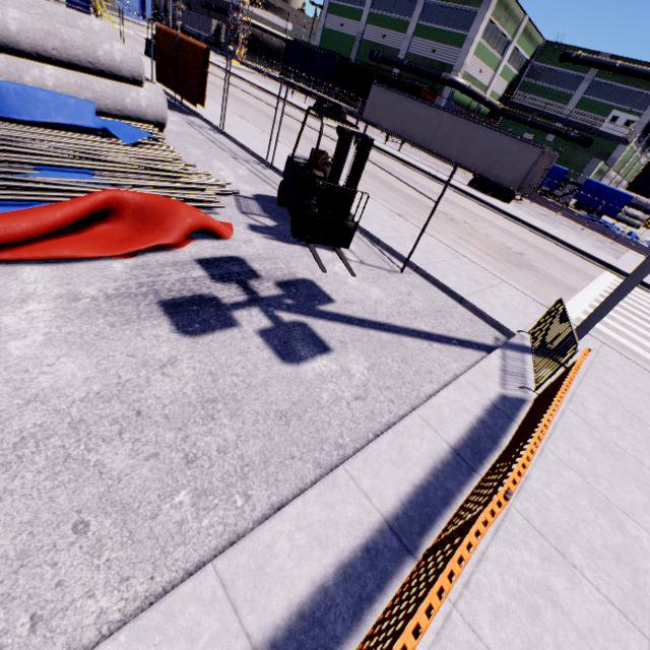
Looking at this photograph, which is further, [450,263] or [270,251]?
[450,263]

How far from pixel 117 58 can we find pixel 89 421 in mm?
10153

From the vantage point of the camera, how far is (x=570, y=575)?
2.84 meters

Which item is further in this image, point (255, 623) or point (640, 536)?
point (640, 536)

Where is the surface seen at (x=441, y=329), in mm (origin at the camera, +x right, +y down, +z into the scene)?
(2074, 82, 5797)

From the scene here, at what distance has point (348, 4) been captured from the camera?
43.4 m

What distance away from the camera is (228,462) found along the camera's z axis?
9.20 feet

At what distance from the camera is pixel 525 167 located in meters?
20.4

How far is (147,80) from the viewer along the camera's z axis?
15.3 m

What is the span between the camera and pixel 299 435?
3.23 m

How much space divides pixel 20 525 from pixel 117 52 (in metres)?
11.0

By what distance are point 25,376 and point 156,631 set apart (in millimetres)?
2322

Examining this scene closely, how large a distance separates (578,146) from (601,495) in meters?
54.7

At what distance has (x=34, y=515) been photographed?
2.14 meters

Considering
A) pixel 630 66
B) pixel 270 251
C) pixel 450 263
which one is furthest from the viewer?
pixel 630 66

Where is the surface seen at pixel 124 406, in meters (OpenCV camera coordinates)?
(-1.79, 0.73, 2.89)

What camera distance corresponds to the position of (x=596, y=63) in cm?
3822

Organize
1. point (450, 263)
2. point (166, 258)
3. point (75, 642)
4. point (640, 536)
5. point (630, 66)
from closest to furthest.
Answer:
point (75, 642)
point (640, 536)
point (166, 258)
point (450, 263)
point (630, 66)

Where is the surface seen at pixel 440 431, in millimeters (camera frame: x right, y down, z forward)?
(1304, 1200, 3676)

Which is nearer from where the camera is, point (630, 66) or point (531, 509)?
point (531, 509)

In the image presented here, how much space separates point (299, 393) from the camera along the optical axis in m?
3.64

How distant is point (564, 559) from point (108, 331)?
4.95 m

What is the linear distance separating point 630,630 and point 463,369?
302 cm
